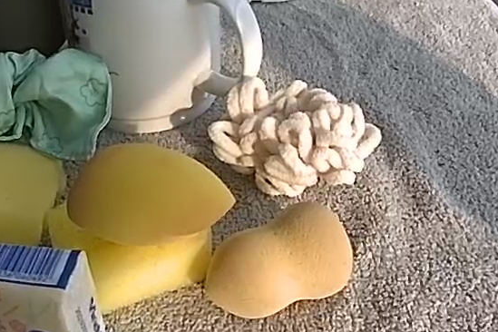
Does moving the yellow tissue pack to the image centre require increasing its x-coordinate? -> yes
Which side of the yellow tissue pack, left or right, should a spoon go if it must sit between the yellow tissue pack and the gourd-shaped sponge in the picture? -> right
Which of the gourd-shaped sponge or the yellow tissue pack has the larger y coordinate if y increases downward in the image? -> the yellow tissue pack
